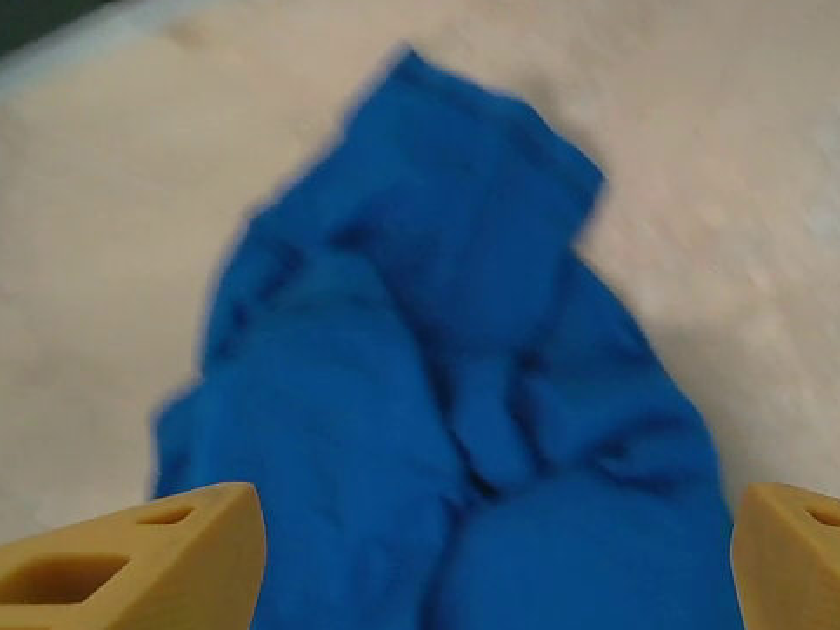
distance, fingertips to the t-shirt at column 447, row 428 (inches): 7.0
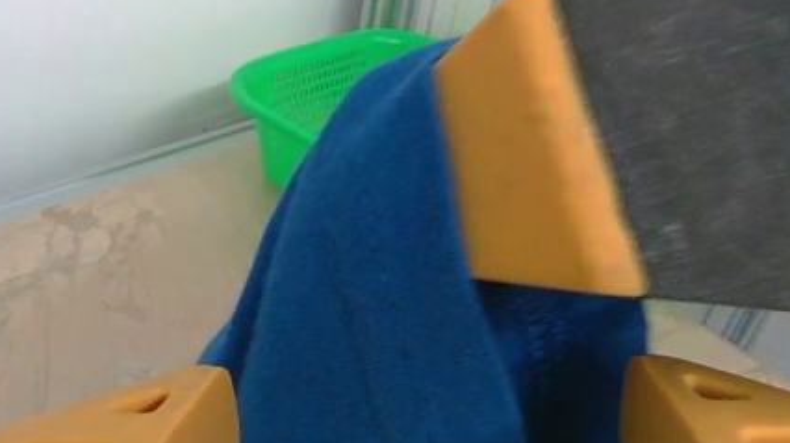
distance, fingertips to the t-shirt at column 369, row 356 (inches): 0.4
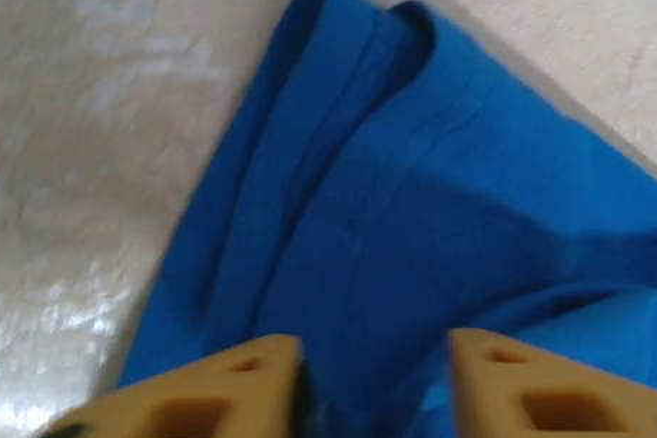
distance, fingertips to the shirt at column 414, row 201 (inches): 1.7
